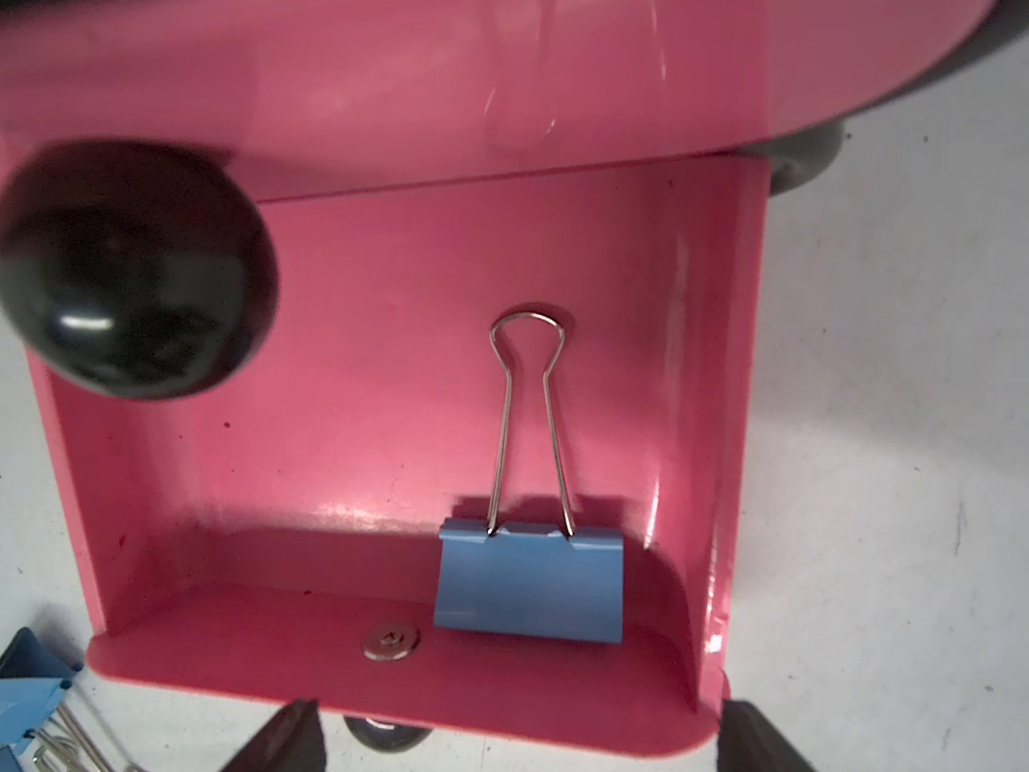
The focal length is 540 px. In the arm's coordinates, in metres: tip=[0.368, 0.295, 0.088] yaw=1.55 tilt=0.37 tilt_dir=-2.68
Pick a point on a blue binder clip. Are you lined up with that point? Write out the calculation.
Blue binder clip: at (525, 578)
Where the gripper would land: (559, 597)
Gap right in the picture ≈ -0.009 m
Gap up in the picture ≈ 0.004 m
Picture right, in the arm's axes = (cos(yaw), sin(yaw)) = (cos(1.55), sin(1.55)) = (0.021, 1.000)
Picture up, in the arm's axes = (-sin(yaw), cos(yaw)) = (-1.000, 0.021)
Move = gap right × picture right + gap up × picture up = -0.009 × (0.021, 1.000) + 0.004 × (-1.000, 0.021) = (-0.004, -0.009) m
Goal = tip + move = (0.368, 0.295) + (-0.004, -0.009) = (0.364, 0.286) m
Distance to move = √((-0.004)² + (-0.009)²) = 0.010 m
Lined up (within 0.02 m)? 0.010 < 0.02, so yes
